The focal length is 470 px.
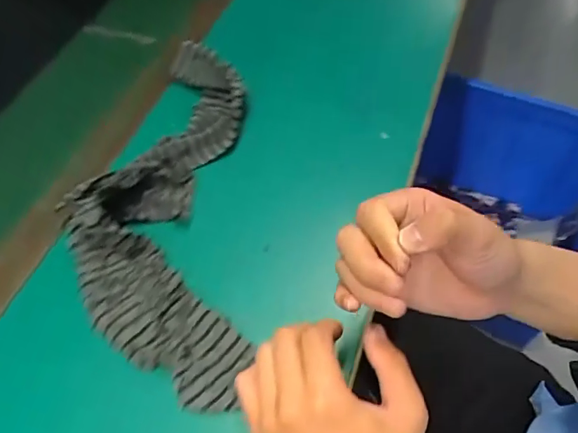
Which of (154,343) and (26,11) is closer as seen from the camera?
(154,343)

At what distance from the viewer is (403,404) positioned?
285mm

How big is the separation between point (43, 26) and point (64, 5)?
0.216 feet

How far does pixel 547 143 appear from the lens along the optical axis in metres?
1.053

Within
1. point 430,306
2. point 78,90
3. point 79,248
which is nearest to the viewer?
point 430,306

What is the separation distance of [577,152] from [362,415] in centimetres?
103.1

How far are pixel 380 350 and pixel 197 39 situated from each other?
734mm

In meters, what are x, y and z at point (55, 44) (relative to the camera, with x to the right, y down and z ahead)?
(-0.444, -0.328, 0.895)

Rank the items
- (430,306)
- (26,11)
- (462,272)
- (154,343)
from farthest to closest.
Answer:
(26,11), (154,343), (430,306), (462,272)

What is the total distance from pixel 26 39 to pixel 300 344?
874mm

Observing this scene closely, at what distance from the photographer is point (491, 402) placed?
1.762ft

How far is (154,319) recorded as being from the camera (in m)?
0.379

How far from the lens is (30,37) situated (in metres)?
0.881

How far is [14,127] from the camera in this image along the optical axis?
754 millimetres

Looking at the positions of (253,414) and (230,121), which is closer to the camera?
(253,414)

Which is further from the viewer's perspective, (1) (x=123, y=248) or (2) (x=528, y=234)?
(2) (x=528, y=234)

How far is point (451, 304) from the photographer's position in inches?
12.64

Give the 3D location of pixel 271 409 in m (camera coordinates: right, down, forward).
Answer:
(-0.011, 0.121, 0.294)

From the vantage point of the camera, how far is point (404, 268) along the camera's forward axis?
0.864 ft

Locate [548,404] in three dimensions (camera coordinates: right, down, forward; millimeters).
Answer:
(253, 183, 458)

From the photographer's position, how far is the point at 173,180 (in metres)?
0.471

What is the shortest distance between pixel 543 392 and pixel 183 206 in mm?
404

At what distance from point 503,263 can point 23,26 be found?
3.058ft
